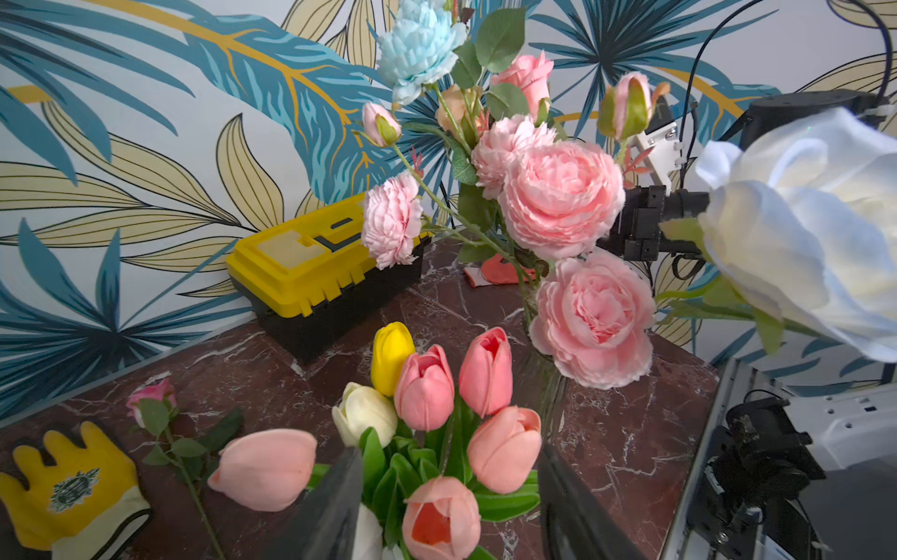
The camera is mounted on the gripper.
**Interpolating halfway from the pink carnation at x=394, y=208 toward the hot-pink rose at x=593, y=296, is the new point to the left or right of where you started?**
Right.

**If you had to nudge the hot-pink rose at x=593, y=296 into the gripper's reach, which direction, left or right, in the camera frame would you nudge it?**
Left.

